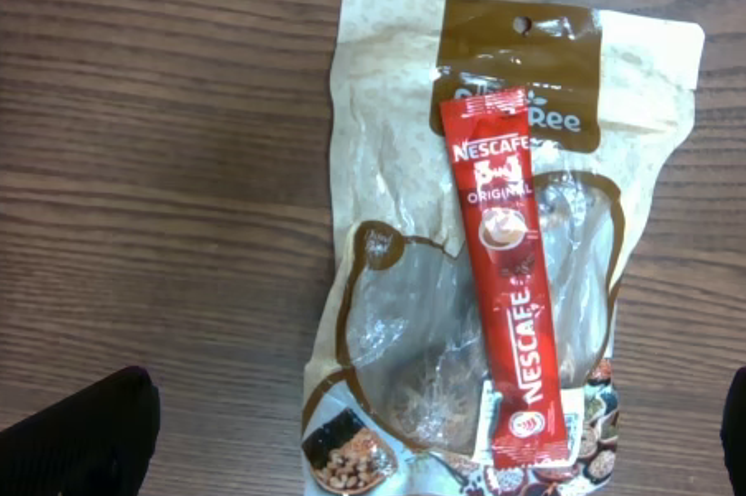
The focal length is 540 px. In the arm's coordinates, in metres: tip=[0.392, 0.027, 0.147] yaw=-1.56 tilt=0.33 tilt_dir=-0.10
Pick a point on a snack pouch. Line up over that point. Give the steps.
Snack pouch: pixel (401, 421)
Spot straight below the gripper: (417, 248)
Error right in the image ~ -0.007 m
Error up in the image ~ -0.076 m
Image right, in the arm's axes = (cos(yaw), sin(yaw)) = (cos(-1.56), sin(-1.56)) = (0.011, -1.000)
Image up, in the arm's axes = (-sin(yaw), cos(yaw)) = (1.000, 0.011)
Move = error right * image right + error up * image up = -0.007 * (0.011, -1.000) + (-0.076) * (1.000, 0.011) = (-0.076, 0.006) m
New position = tip + move = (0.392, 0.027) + (-0.076, 0.006) = (0.316, 0.033) m
Length of the move = sqrt((-0.076)**2 + 0.006**2) = 0.076 m
Lined up before moving (within 0.02 m)? 0.076 >= 0.02, so no
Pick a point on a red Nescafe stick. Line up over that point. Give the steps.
Red Nescafe stick: pixel (486, 119)
Spot straight below the gripper: (417, 248)
Error right in the image ~ 0.026 m
Error up in the image ~ 0.053 m
Image right, in the arm's axes = (cos(yaw), sin(yaw)) = (cos(-1.56), sin(-1.56)) = (0.011, -1.000)
Image up, in the arm's axes = (-sin(yaw), cos(yaw)) = (1.000, 0.011)
Move = error right * image right + error up * image up = 0.026 * (0.011, -1.000) + 0.053 * (1.000, 0.011) = (0.053, -0.025) m
New position = tip + move = (0.392, 0.027) + (0.053, -0.025) = (0.445, 0.002) m
Length of the move = sqrt(0.053**2 + (-0.025)**2) = 0.059 m
Lined up before moving (within 0.02 m)? 0.059 >= 0.02, so no
